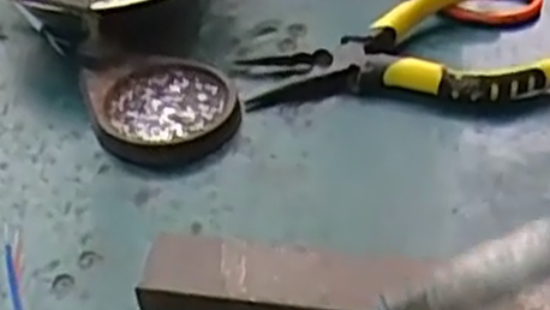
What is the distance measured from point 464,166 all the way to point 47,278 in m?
0.185

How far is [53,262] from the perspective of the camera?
387 millimetres

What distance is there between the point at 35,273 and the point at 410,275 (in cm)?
15.3

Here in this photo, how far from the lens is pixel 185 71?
461 mm

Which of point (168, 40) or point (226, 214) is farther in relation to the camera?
point (168, 40)

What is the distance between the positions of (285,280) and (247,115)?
0.118m

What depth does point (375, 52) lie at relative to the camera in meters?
0.454

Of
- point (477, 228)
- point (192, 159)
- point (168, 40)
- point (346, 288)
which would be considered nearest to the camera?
point (346, 288)

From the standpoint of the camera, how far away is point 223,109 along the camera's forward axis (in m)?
0.441

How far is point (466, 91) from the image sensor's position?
433 millimetres

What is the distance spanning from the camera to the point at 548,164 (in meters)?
0.403

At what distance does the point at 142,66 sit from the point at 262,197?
105mm

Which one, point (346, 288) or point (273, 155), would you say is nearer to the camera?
point (346, 288)

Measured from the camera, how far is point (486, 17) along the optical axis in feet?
1.573

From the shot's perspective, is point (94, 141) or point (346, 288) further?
point (94, 141)

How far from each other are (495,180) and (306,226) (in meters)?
0.086

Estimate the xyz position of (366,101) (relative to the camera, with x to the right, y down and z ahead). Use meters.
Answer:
(0.046, -0.026, 0.449)

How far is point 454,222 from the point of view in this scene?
38.5 cm

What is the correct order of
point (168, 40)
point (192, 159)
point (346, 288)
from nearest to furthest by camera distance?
1. point (346, 288)
2. point (192, 159)
3. point (168, 40)

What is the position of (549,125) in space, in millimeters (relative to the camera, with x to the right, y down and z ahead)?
(129, -14, 422)

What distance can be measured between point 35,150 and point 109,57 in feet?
0.196

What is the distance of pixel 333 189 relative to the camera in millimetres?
402

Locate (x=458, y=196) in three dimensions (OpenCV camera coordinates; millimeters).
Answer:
(80, 18, 395)
